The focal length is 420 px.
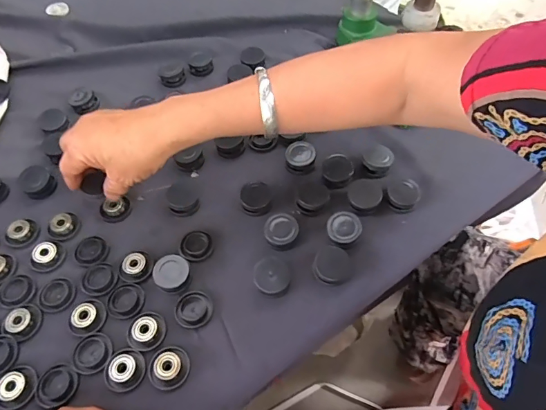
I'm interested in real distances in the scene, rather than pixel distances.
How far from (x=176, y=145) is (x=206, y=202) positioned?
10.9 cm

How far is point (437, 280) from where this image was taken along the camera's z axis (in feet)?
1.631

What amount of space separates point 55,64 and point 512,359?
627 millimetres

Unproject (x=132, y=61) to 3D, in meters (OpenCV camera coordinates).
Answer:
(-0.192, -0.196, 0.568)

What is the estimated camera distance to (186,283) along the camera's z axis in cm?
39.1

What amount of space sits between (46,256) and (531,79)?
428mm

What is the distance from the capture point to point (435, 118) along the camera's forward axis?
347 mm

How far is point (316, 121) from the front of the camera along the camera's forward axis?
362mm

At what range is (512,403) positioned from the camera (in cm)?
26.7

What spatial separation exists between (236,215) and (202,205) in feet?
0.125

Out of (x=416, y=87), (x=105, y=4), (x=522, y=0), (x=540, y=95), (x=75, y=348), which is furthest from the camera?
(x=522, y=0)

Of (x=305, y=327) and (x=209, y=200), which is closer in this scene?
(x=305, y=327)

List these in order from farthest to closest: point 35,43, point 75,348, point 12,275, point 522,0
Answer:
1. point 522,0
2. point 35,43
3. point 12,275
4. point 75,348

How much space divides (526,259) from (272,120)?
0.217 meters

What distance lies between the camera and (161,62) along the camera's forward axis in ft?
1.843

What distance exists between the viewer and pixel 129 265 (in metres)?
0.396

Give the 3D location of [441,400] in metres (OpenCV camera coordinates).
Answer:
(0.317, 0.367, 0.780)

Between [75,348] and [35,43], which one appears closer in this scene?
[75,348]

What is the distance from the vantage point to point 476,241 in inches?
19.11

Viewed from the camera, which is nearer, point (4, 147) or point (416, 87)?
point (416, 87)

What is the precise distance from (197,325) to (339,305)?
0.131m

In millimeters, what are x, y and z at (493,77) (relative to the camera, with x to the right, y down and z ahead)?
(141, -81, 266)

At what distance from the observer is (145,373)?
0.347 metres
